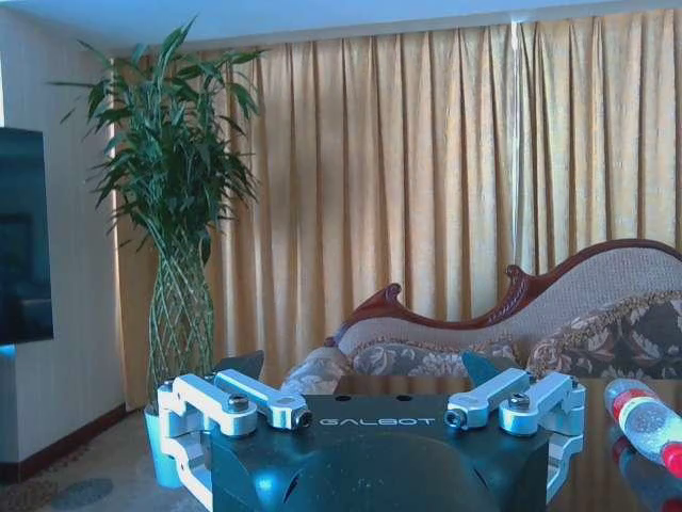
> Could you figure out which of the surface at [204, 306] and the surface at [317, 156] is farther away?
The surface at [317, 156], by depth.
> What distance is the surface at [340, 174] from the camera at, in centimeters?
That's 259 centimetres.
> How far away does the surface at [200, 45] sit from the point where this was shot, in centimeters?
I'd say 251 centimetres.
> Which lies at a shorter distance from the camera: the surface at [140, 180] or the surface at [507, 137]?
The surface at [140, 180] is nearer.
